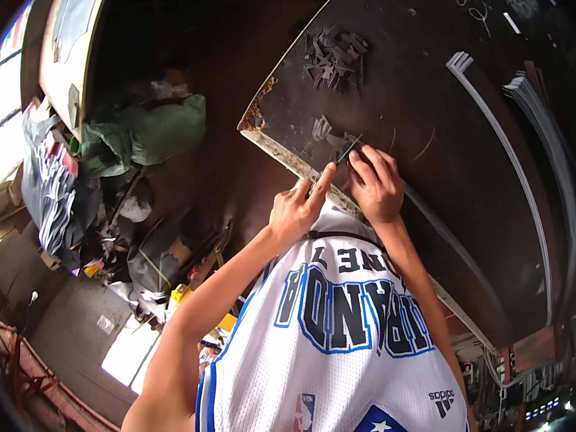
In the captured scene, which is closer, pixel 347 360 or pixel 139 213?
pixel 347 360

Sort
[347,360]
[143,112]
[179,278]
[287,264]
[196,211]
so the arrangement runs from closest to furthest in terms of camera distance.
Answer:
[347,360] → [287,264] → [143,112] → [179,278] → [196,211]

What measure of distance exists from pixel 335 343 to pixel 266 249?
0.214 metres

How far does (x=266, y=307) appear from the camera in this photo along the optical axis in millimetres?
237

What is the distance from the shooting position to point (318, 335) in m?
0.195

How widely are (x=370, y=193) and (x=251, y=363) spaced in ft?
0.882

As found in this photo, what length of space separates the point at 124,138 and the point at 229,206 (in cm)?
106.1

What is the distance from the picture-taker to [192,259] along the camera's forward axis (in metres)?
1.591

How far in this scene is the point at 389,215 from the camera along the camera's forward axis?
33.2 cm

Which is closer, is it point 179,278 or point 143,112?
point 143,112

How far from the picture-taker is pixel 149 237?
1.523m

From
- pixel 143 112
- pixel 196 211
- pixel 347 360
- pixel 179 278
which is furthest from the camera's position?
pixel 196 211

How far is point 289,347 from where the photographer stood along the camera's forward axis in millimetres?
168

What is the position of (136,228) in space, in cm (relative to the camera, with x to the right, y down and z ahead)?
(-204.8, 16.7, 247.5)

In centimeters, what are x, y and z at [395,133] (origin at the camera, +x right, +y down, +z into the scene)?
(17.8, -13.9, 32.1)

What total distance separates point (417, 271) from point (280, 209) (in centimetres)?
25.8

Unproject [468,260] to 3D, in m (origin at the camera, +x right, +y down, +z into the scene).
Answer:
(0.411, 0.102, 0.375)

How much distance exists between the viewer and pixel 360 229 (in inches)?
16.79

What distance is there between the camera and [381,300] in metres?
0.220

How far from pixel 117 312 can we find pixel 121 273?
68.6 cm

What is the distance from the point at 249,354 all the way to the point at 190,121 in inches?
49.23

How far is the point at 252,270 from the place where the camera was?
0.363 metres

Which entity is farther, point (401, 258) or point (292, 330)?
point (401, 258)
